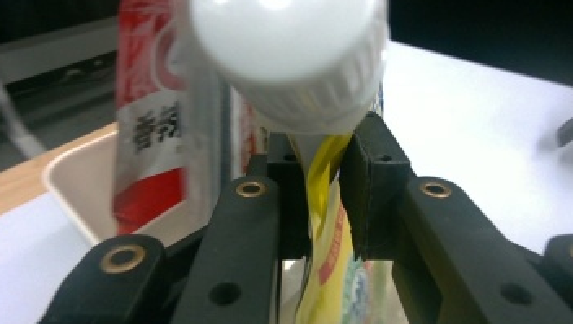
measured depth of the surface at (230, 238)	64 millimeters
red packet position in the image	(147, 118)
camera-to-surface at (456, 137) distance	431 millimeters
